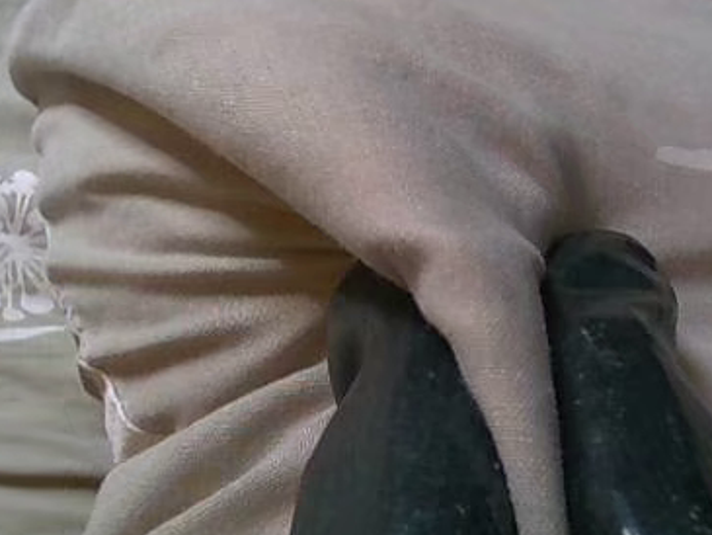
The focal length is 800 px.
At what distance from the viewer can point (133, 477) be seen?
11.4 cm

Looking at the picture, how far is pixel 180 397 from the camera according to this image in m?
0.119

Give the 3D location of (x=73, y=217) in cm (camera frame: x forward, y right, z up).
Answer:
(12.9, -4.4, 0.8)

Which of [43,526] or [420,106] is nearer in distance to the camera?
[420,106]

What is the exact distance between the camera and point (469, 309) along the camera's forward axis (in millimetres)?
65

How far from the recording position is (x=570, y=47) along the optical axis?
0.112m

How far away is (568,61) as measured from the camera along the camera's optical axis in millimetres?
110

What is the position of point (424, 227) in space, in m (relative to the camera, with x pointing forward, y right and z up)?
(0.071, 0.006, 0.004)

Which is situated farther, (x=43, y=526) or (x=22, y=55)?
(x=43, y=526)

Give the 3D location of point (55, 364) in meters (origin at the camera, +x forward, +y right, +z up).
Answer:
(0.301, -0.109, -0.035)

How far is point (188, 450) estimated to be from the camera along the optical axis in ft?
0.365

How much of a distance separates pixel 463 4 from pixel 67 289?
0.078m

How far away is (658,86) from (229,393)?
3.03 inches

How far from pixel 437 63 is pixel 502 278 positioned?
0.041 metres

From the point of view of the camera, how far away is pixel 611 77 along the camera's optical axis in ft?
0.365

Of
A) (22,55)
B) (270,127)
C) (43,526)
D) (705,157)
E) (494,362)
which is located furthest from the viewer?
(43,526)

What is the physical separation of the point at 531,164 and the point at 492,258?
3.0cm

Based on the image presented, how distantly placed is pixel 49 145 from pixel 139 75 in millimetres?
35

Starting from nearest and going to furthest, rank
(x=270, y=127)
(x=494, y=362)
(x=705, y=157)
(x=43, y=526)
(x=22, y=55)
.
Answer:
(x=494, y=362), (x=270, y=127), (x=705, y=157), (x=22, y=55), (x=43, y=526)

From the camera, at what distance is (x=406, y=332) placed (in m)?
0.068

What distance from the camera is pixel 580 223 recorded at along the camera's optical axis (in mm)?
97

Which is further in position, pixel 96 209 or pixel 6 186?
pixel 6 186

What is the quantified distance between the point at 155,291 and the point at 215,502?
32 millimetres
